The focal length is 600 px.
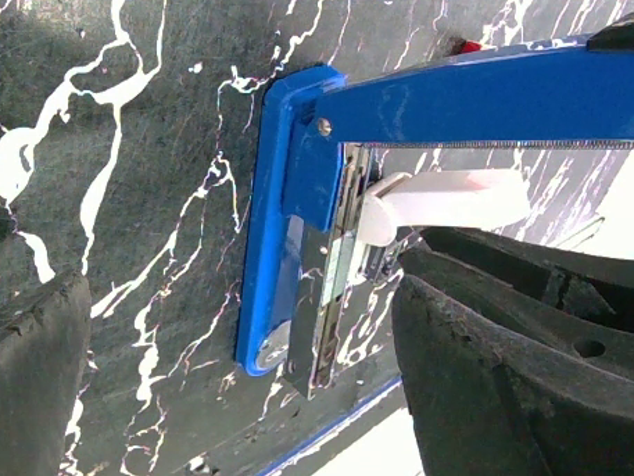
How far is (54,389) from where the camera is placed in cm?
11.8

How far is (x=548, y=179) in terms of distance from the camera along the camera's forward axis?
530 millimetres

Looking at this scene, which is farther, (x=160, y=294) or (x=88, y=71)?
(x=160, y=294)

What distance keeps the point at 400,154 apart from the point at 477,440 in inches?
8.06

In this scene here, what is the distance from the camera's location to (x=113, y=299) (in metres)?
0.192

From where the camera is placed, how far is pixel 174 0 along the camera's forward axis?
148 mm

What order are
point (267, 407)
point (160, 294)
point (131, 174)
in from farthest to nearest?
point (267, 407)
point (160, 294)
point (131, 174)

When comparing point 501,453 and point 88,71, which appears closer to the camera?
point 501,453

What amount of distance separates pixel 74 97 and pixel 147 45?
0.024 meters

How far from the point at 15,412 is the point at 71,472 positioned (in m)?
0.151

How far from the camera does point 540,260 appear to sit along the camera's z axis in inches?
9.88

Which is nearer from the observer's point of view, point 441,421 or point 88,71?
point 441,421

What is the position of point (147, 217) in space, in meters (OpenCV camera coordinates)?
(-0.053, -0.007, 0.184)

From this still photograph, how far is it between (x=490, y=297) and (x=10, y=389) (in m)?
0.176

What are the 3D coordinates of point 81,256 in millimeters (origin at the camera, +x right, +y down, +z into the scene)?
(-70, 5, 170)

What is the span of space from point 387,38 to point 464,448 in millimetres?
169

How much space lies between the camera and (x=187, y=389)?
26.1cm

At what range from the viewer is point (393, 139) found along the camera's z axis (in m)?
0.173

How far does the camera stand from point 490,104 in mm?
149

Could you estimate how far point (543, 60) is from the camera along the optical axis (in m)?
0.137

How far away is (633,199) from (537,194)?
1.083 feet

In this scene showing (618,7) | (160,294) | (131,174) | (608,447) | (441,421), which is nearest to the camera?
(608,447)

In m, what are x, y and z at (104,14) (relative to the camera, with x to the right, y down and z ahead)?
(-0.050, -0.053, 0.135)
